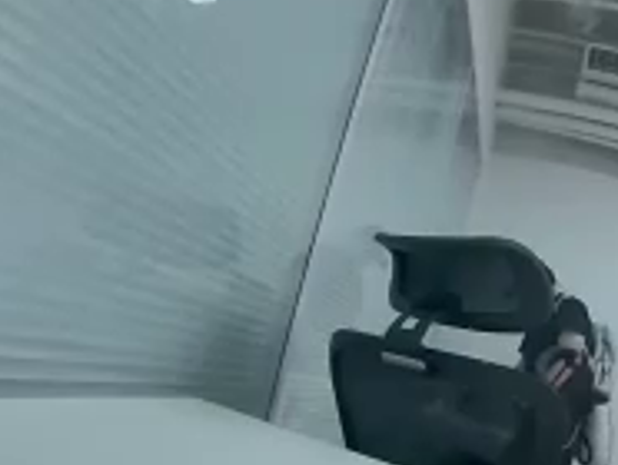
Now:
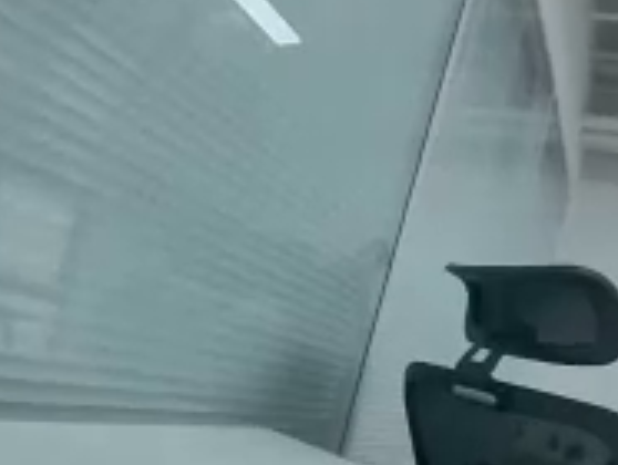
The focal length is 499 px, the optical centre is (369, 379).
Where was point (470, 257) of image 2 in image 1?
[399, 227]
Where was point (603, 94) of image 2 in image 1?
[517, 70]
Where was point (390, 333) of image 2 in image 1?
[314, 301]
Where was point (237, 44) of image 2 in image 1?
[156, 2]
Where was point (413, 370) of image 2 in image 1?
[339, 337]
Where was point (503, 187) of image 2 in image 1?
[421, 157]
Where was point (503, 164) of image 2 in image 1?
[423, 135]
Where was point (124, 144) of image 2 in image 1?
[47, 101]
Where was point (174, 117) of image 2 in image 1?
[99, 74]
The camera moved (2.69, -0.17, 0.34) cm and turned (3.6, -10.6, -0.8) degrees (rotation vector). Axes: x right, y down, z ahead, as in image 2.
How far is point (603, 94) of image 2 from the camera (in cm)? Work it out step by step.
Match in image 1: (517, 70)
Lens distortion: too large to triangulate
Estimated depth ≈ 275.9 cm
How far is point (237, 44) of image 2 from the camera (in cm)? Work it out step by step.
Match in image 1: (156, 2)
Lens distortion: too large to triangulate
Estimated depth ≈ 55.1 cm
